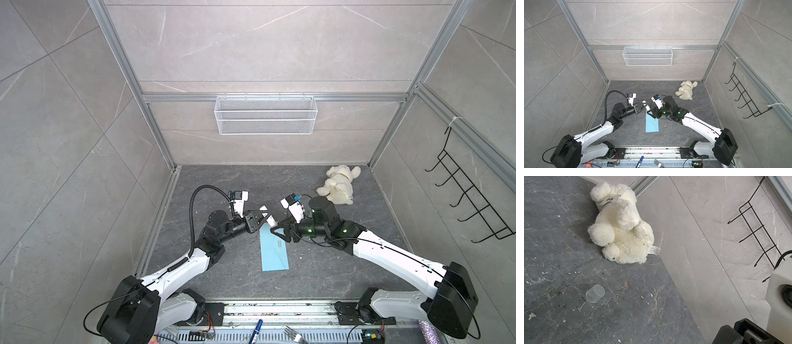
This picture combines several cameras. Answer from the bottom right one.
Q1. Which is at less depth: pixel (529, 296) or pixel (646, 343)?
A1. Pixel (529, 296).

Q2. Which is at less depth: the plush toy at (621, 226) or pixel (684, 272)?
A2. The plush toy at (621, 226).

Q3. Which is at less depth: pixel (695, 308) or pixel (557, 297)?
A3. Pixel (557, 297).

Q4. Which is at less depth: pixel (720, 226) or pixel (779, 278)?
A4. Pixel (779, 278).

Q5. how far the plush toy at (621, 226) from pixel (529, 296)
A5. 22.3 cm.

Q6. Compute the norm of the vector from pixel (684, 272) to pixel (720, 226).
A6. 22.0 cm.

